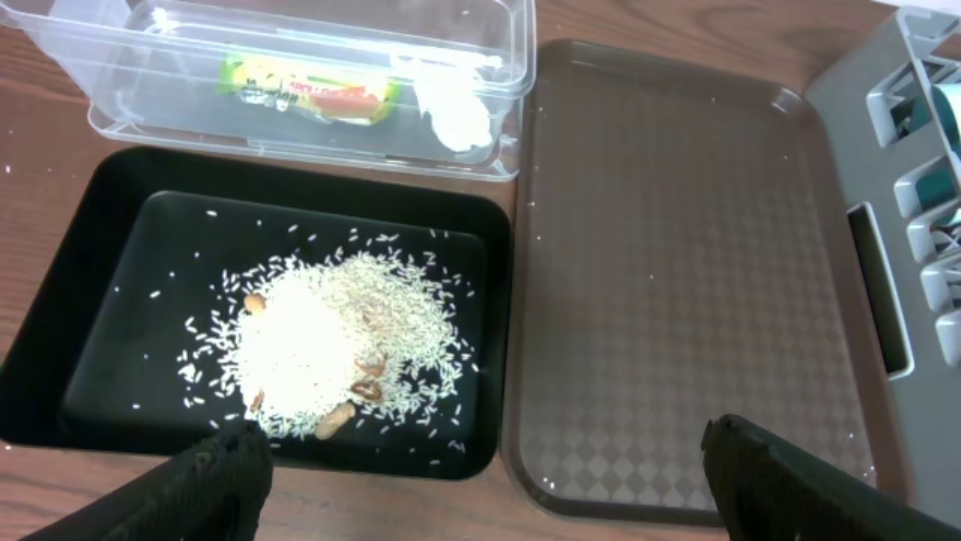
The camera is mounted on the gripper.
Quick sanity check: is the black tray located at (101, 343) closer than 6 inches to the end effector tips?
a. Yes b. No
b

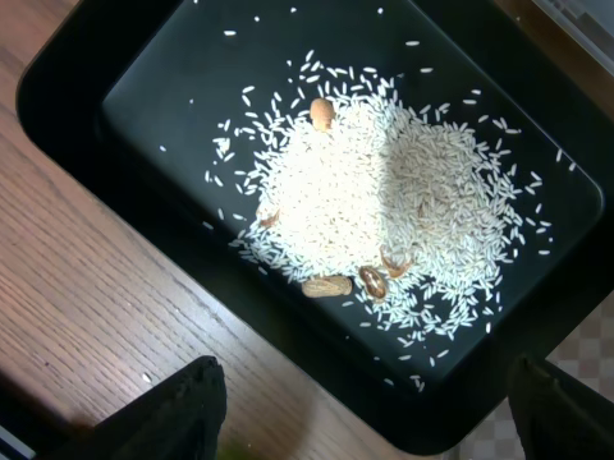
Quick sanity check: is the black tray located at (109, 88) closer than 4 inches to the end effector tips?
a. Yes b. No
b

